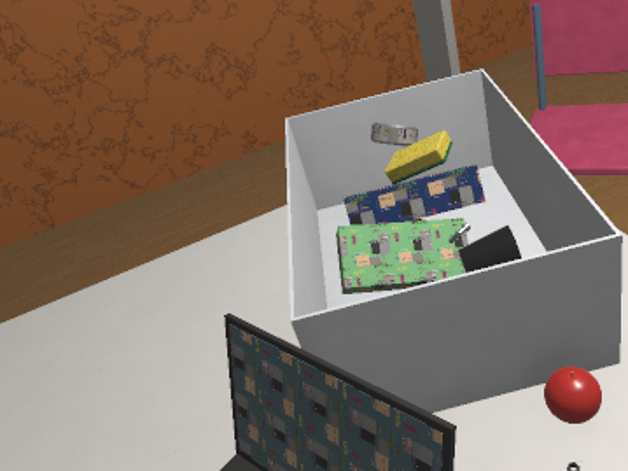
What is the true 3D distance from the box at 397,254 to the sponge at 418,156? Approx. 8.2 in.
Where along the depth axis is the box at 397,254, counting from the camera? Approx. 35.5 in.
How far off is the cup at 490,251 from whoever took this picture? Approx. 33.1 in.
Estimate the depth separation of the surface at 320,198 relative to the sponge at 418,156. Approx. 11.8 in.
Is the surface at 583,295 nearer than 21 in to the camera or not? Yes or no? No.
